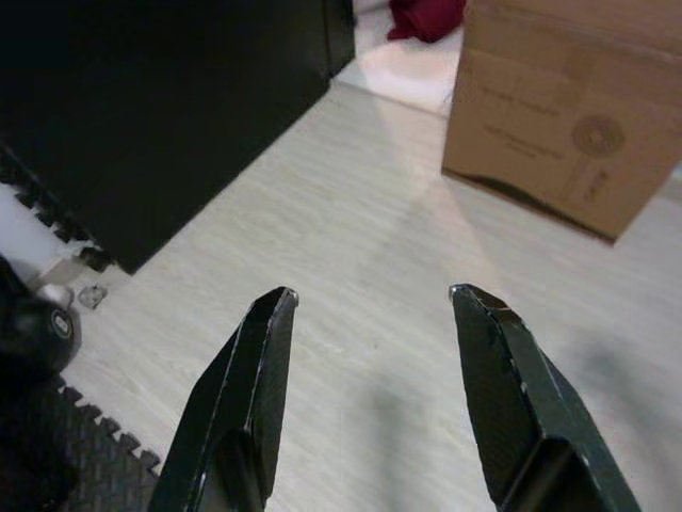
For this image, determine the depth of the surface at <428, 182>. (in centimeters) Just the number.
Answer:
107.5
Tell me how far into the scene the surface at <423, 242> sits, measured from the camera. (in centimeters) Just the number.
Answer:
98.0
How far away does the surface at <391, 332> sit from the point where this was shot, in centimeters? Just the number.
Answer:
86.8
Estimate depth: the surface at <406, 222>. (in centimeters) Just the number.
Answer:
101.3
